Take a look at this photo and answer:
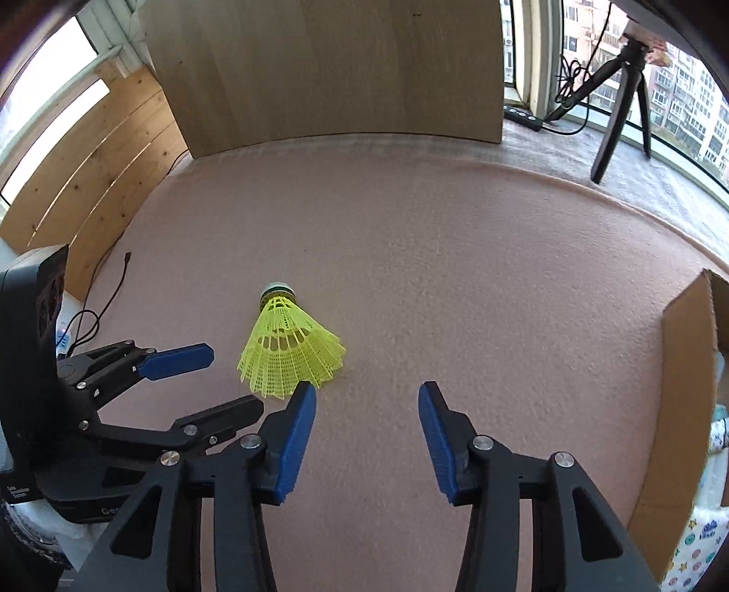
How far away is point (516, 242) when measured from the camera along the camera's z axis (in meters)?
0.19

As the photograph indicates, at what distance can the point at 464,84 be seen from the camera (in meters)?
0.20

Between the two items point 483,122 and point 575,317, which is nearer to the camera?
point 575,317

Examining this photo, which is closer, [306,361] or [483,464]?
[483,464]

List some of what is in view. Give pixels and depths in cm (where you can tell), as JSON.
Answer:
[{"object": "black tripod", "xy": [620, 105]}, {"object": "black cable", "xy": [117, 288]}, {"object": "shuttlecock", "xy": [292, 351], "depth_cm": 17.5}, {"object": "open cardboard box", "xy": [684, 387]}]

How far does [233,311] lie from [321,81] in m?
0.29

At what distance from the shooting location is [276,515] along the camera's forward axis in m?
0.14

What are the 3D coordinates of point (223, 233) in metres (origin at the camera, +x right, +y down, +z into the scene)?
(-0.158, -0.091, 0.273)

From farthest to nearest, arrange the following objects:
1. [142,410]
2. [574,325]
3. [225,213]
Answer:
1. [225,213]
2. [142,410]
3. [574,325]

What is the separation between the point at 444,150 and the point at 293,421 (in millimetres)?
288

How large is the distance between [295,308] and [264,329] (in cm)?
2.3

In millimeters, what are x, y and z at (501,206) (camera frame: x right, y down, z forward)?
(113, -92, 203)

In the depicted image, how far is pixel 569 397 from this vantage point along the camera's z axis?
0.439ft

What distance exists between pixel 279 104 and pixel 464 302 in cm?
35.4

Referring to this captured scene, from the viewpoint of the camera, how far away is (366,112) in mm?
271

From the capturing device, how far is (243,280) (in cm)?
23.3

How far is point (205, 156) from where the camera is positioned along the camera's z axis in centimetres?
41.2

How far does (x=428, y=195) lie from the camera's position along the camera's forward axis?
0.23m
